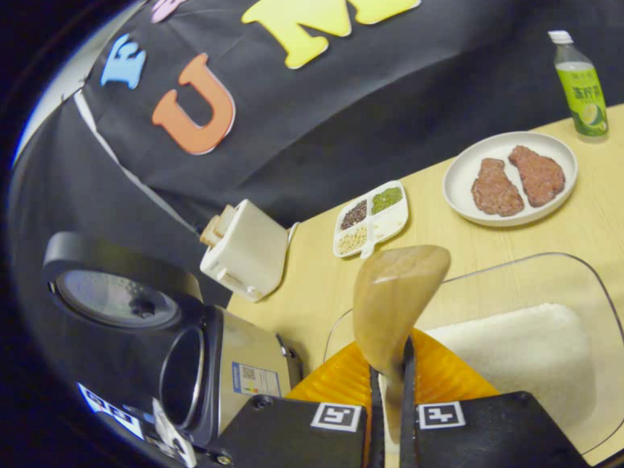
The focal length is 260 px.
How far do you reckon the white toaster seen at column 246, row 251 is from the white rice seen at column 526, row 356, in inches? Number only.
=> 18.7
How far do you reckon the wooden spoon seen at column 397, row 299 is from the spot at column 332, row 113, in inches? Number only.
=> 22.5
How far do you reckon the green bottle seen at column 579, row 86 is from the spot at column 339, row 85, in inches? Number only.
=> 18.4
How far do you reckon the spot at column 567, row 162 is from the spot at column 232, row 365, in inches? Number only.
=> 19.2
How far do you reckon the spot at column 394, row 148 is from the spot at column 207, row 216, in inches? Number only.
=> 25.1
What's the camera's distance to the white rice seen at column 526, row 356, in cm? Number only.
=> 13.0
